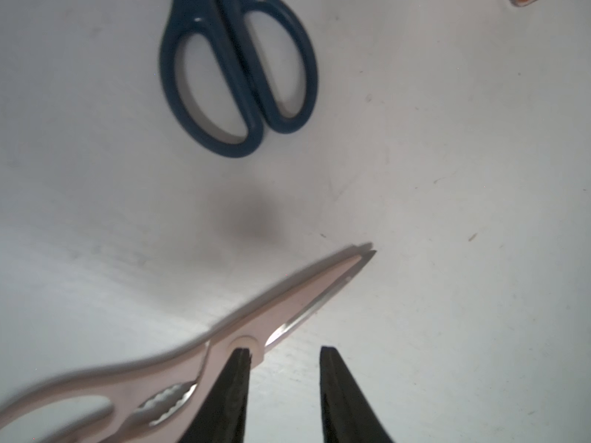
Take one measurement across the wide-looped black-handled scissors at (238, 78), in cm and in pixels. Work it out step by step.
True size: about 6.8 cm
Opposite edges: (161, 78), (317, 78)
Size in pixels = 317 - 161 = 156 px
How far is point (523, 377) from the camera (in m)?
0.21
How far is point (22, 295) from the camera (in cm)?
10.4
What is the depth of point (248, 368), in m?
0.09
